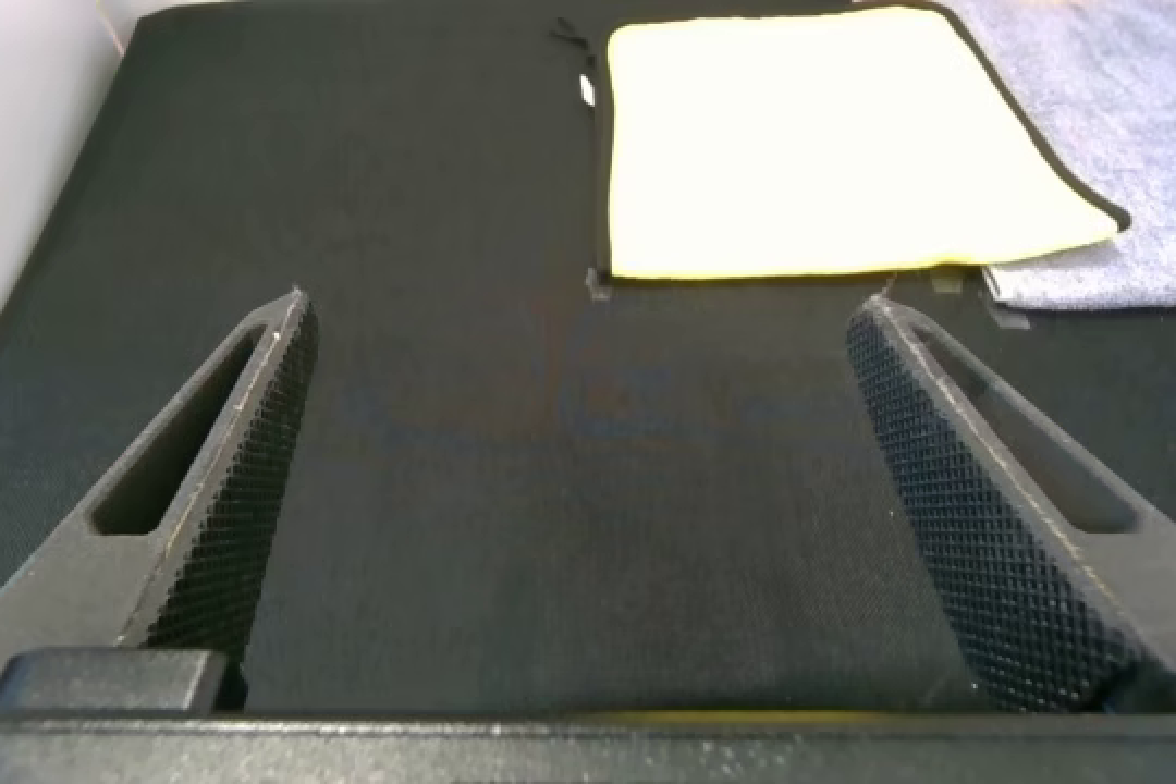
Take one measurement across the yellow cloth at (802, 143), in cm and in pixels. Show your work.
Physical size ≈ 29.7 cm
Endpoints: (612, 157), (1024, 128)
Apparent size = √((1024 - 612)² + (157 - 128)²) = 413 px
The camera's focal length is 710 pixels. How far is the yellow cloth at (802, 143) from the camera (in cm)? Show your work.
Depth = focal length · physical size / apparent size = 710 · 29.7 / 413 = 51.1 cm
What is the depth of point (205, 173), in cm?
49.2
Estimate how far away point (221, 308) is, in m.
0.413
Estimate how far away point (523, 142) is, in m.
0.511
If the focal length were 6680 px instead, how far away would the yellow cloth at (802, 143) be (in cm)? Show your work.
Depth = focal length · physical size / apparent size = 6680 · 29.7 / 413 = 480.4 cm
